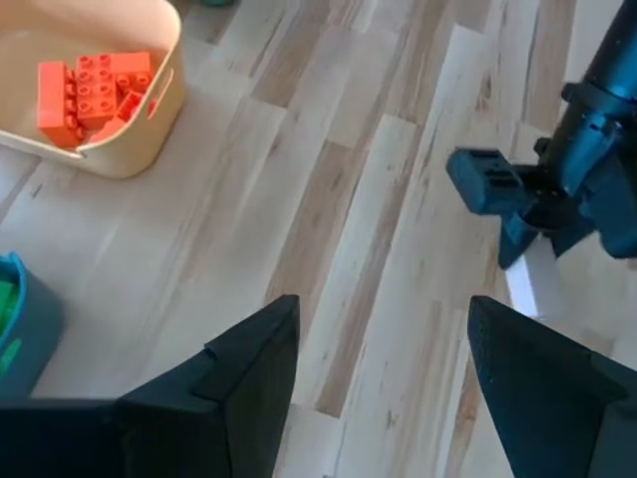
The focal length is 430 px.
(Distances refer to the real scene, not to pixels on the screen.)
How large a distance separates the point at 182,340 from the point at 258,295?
67mm

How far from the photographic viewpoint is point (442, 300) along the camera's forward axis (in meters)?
0.363

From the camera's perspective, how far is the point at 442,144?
1.360ft

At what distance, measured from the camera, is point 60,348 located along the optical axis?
339 millimetres

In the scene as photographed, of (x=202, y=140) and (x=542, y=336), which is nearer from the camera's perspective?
(x=542, y=336)

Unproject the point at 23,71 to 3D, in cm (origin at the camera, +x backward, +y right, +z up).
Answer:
(-41.2, -26.8, 15.3)

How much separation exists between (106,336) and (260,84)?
26.4cm

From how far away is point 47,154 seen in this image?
36.4 cm

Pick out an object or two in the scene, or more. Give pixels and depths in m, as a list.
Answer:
- red-orange blocks (90, 90): 0.384 m

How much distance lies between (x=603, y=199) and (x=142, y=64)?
1.233 ft

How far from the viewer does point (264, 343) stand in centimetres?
7.8

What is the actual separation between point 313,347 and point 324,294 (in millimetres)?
44

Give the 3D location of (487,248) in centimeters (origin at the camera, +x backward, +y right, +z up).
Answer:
(-38.0, 15.4, -0.9)

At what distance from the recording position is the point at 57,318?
0.333 m

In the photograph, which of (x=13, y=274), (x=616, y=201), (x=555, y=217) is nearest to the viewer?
(x=616, y=201)

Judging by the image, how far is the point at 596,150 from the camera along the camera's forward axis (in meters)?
0.246

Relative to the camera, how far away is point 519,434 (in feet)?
0.258

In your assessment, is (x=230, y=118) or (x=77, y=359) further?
(x=230, y=118)
